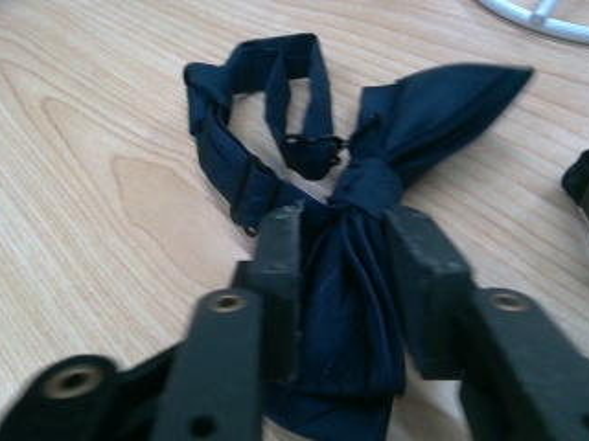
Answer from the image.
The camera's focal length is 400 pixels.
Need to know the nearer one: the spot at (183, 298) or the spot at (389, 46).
spot at (183, 298)
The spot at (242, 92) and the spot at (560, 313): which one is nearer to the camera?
spot at (560, 313)
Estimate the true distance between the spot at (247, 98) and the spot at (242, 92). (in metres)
0.003
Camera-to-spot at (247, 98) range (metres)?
0.157
